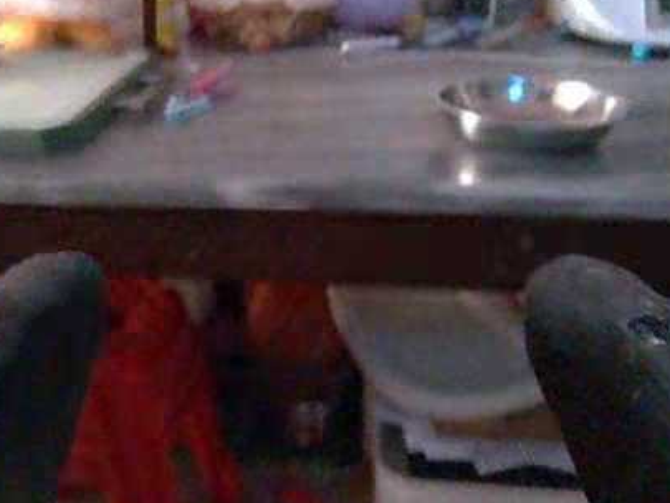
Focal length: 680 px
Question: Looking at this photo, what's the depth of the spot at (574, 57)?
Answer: ~26.6 in

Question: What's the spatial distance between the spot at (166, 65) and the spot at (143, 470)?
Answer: ~15.9 in

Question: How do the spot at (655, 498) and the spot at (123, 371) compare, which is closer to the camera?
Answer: the spot at (655, 498)

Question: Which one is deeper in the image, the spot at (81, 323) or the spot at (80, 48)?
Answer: the spot at (80, 48)

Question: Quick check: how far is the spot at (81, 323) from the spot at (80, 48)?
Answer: ~24.7 in

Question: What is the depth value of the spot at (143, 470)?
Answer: ~26.0 in

